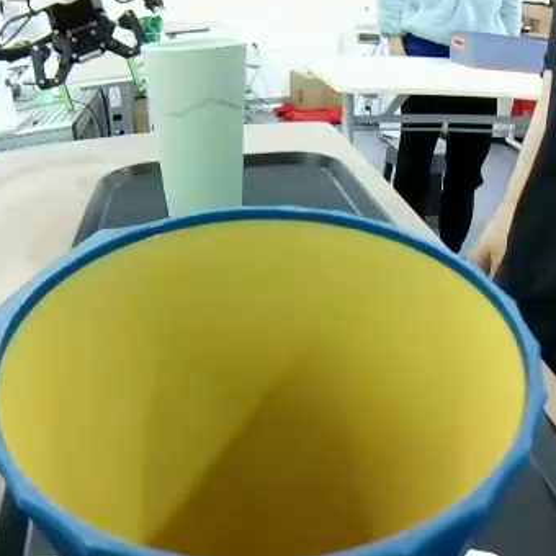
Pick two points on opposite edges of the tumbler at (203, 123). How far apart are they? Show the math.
Actual size ≈ 7.7 cm
Opposite edges: (152, 130), (245, 119)
Size in the image = √((245 - 152)² + (130 - 119)²) = 94 px
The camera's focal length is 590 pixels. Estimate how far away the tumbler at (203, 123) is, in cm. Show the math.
Depth = focal length × actual size / size in the image = 590 × 7.7 / 94 = 48.3 cm
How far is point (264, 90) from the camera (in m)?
4.573
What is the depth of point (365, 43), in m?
4.195
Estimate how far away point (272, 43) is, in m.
4.384
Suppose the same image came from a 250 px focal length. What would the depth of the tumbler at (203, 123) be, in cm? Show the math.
Depth = focal length × actual size / size in the image = 250 × 7.7 / 94 = 20.5 cm
